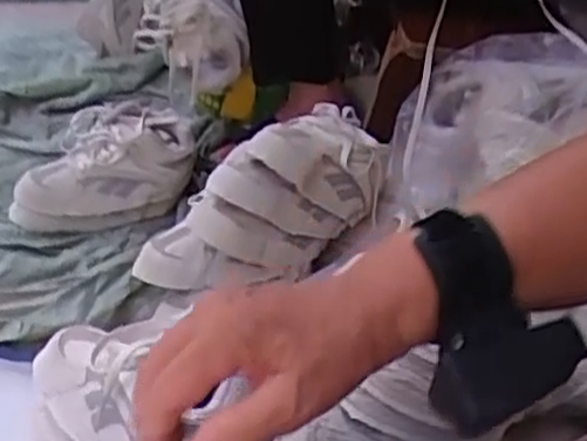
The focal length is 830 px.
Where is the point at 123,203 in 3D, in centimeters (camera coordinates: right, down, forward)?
(-23.7, -2.4, 115.4)

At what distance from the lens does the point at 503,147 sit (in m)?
1.02

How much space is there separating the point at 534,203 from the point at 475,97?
2.438 feet

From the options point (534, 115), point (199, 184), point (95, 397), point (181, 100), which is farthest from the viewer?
point (181, 100)

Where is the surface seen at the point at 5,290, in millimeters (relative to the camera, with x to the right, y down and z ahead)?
(-362, 88, 1037)

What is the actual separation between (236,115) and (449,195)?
17.22 inches

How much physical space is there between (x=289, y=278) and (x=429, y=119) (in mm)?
319

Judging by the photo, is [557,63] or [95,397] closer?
[95,397]

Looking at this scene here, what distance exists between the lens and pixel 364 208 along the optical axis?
101.5 cm

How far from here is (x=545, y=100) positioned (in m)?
1.01

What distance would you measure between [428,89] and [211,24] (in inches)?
12.34

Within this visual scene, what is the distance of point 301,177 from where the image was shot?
3.048 feet

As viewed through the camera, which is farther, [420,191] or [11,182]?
[11,182]

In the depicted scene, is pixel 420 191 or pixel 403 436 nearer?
pixel 403 436

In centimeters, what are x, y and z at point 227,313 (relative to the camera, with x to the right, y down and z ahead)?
(-2.8, 4.0, 36.0)

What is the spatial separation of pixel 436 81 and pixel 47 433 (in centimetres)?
71.8

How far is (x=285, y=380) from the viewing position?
0.35 metres

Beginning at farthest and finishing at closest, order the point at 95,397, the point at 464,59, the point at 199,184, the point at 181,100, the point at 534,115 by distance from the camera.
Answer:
the point at 181,100 → the point at 199,184 → the point at 464,59 → the point at 534,115 → the point at 95,397

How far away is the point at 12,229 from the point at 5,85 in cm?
38.0

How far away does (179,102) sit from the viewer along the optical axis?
1437mm

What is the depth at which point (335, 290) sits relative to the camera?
37.3 centimetres

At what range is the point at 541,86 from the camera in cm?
105.8

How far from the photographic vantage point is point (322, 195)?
95.6 centimetres
